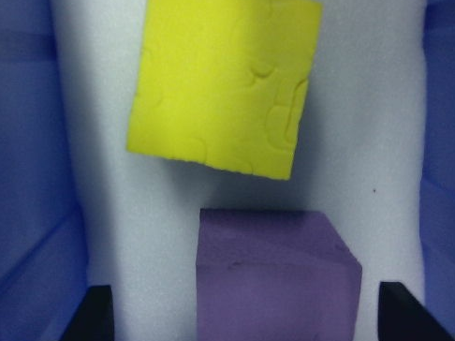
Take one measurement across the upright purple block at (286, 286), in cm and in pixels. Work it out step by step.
Real size ≈ 5.9 cm
Opposite edges: (197, 286), (359, 286)
Size in pixels = 359 - 197 = 162 px
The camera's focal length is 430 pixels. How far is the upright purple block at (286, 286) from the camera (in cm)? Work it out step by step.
Distance from the camera = focal length · real size / size in pixels = 430 · 5.9 / 162 = 15.7 cm
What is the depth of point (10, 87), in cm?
16.3
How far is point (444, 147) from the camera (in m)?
0.193
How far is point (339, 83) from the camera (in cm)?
20.8
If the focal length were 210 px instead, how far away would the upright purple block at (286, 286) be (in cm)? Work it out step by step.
Distance from the camera = focal length · real size / size in pixels = 210 · 5.9 / 162 = 7.6 cm
